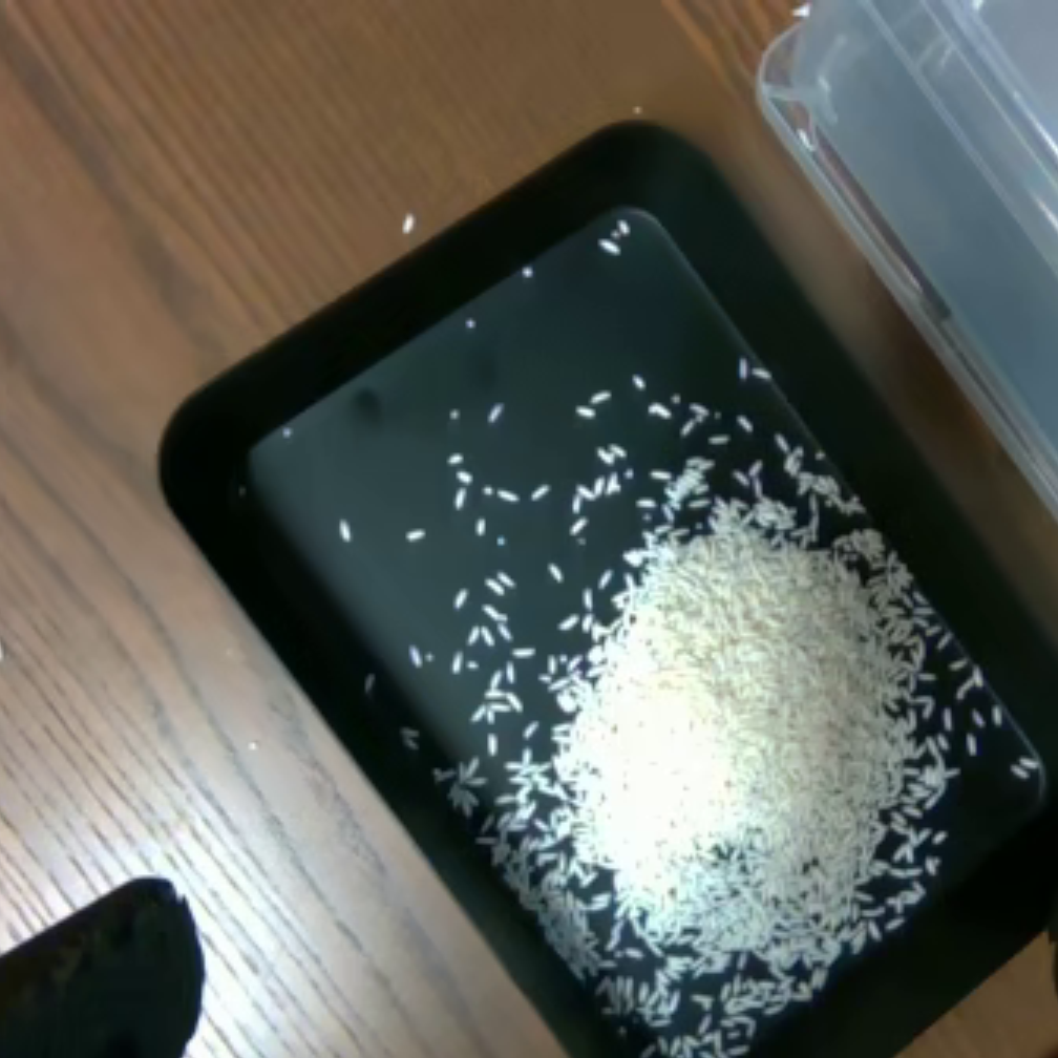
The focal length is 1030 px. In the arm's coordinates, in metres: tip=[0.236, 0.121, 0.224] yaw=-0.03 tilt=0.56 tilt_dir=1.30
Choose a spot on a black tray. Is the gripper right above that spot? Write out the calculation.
Black tray: pixel (307, 455)
Spot straight below the gripper: (507, 735)
Error right in the picture ≈ -0.065 m
Error up in the picture ≈ 0.087 m
Picture right, in the arm's axes = (cos(yaw), sin(yaw)) = (cos(-0.03), sin(-0.03)) = (1.000, -0.030)
Picture up, in the arm's axes = (-sin(yaw), cos(yaw)) = (0.030, 1.000)
Move = error right × picture right + error up × picture up = -0.065 × (1.000, -0.030) + 0.087 × (0.030, 1.000) = (-0.062, 0.089) m
New position = tip + move = (0.236, 0.121) + (-0.062, 0.089) = (0.174, 0.210) m
Distance to move = √((-0.062)² + 0.089²) = 0.108 m
Lined up (within 0.02 m)? 0.108 ≥ 0.02, so no
